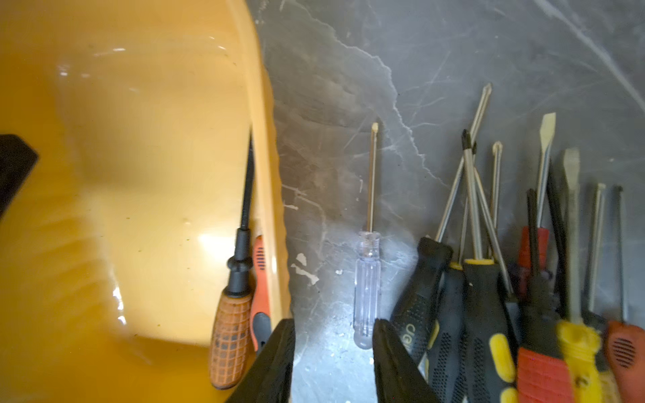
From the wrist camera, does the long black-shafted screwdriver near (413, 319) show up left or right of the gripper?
right
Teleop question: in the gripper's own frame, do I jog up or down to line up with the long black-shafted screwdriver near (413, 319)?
down
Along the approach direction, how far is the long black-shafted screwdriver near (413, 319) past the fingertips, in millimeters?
30 mm
